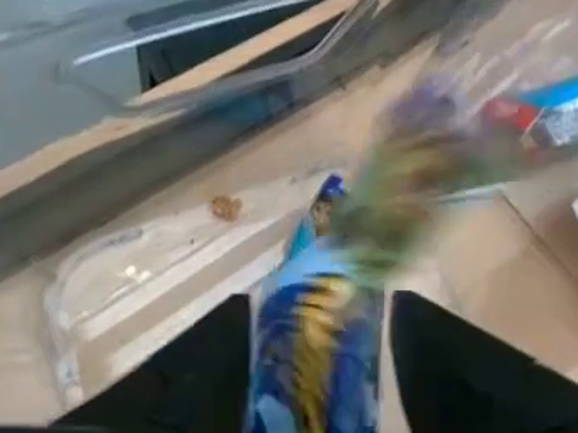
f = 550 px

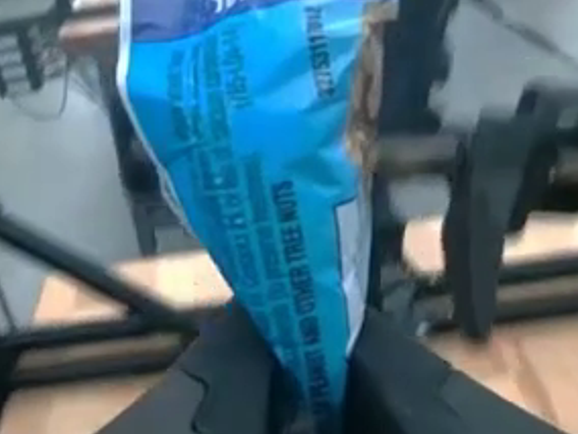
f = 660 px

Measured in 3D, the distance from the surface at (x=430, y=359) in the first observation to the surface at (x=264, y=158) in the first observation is 15cm.
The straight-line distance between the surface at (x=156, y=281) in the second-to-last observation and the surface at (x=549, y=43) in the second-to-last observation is 21cm.
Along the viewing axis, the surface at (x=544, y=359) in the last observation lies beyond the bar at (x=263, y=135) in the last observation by 54cm.
